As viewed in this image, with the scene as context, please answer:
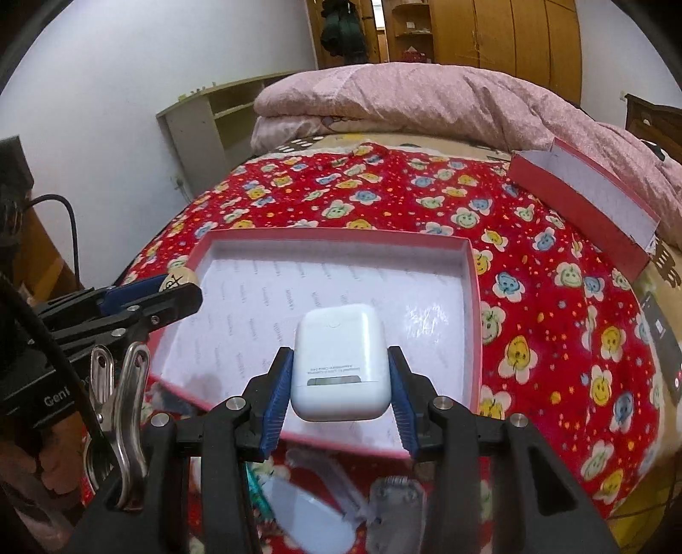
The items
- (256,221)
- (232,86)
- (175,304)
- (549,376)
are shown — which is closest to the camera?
(175,304)

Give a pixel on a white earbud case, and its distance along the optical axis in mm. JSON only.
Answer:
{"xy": [339, 360], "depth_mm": 104}

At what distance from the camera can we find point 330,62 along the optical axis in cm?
234.6

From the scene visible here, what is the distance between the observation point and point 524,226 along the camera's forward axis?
0.28 m

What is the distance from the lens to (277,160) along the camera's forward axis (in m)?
0.53

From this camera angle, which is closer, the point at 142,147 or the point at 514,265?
the point at 514,265

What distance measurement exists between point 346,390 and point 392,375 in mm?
20

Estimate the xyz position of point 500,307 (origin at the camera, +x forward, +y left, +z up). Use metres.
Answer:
(0.201, -0.140, -0.018)

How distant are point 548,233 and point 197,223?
50.3cm

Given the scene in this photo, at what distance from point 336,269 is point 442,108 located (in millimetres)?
587

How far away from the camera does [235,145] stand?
1497 millimetres

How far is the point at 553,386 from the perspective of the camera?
141mm

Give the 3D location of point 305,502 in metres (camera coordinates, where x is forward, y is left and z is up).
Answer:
(0.131, 0.024, -0.145)

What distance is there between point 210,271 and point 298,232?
120 millimetres

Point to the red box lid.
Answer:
[588, 200]

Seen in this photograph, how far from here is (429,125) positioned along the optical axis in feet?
1.84

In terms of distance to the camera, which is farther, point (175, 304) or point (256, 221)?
point (256, 221)

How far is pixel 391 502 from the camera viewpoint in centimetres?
12.4

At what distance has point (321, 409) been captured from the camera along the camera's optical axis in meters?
0.10
